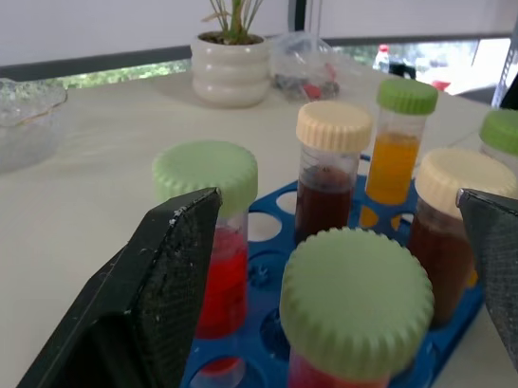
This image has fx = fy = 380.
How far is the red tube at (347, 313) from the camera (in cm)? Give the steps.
Actual span ≈ 3.8 cm
Edge pixels: (280, 313), (433, 313)
Span in the image = 433 - 280 = 153 px
Distance from the camera = focal length · actual span / span in the image = 380 · 3.8 / 153 = 9.4 cm
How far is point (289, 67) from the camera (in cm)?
59.5
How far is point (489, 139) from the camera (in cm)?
18.6
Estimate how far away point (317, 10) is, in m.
1.11
